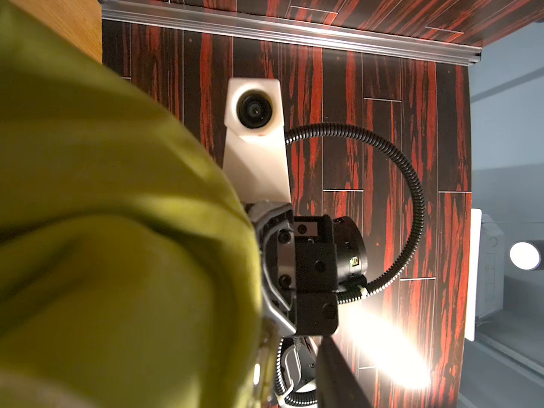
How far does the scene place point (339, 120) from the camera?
25.65 inches

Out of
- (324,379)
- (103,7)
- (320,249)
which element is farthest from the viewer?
(103,7)

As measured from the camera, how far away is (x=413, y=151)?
68.5 cm

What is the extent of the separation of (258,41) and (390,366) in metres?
0.88

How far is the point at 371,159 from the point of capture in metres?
0.67

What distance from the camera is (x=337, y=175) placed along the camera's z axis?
2.139 feet

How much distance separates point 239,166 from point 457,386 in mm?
989

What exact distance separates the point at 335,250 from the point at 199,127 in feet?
1.72

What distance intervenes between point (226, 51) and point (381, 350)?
83.3 centimetres

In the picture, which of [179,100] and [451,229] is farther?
[451,229]

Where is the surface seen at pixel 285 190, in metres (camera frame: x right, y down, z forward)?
(0.009, -0.008, 0.167)

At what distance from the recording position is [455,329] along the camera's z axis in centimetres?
73.0

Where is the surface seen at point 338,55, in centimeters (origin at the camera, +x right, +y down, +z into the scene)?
(17.1, -35.4, 65.0)

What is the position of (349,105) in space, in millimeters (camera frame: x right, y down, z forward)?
(202, -237, 656)

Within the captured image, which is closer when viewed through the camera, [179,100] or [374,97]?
[179,100]

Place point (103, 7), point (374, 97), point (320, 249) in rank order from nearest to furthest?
point (320, 249)
point (103, 7)
point (374, 97)

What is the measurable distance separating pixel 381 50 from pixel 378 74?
5.6 centimetres

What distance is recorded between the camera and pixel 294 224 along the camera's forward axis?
0.533 feet

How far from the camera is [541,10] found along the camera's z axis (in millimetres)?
529

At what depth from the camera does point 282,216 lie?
134 millimetres

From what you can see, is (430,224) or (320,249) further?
(430,224)

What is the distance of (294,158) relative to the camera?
633 mm

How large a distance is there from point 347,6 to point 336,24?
0.06 metres
